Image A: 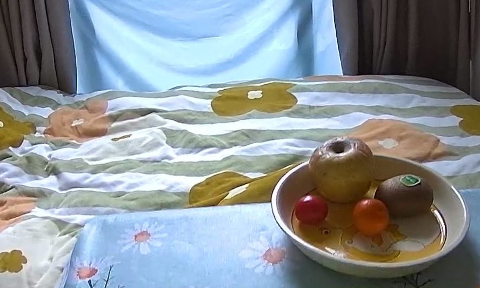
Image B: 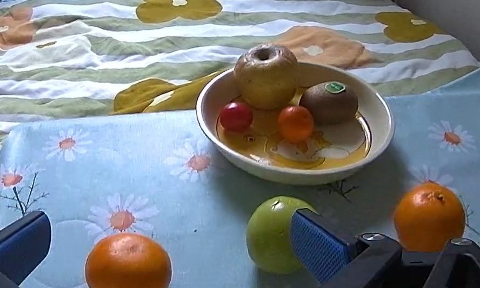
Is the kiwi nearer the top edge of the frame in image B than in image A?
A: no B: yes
B
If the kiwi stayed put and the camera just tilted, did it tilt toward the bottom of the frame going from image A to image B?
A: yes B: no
A
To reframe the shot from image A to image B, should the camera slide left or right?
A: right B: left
A
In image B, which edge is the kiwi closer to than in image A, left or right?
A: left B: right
A
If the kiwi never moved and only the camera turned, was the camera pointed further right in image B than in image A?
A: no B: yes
B
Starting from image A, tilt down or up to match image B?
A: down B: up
A
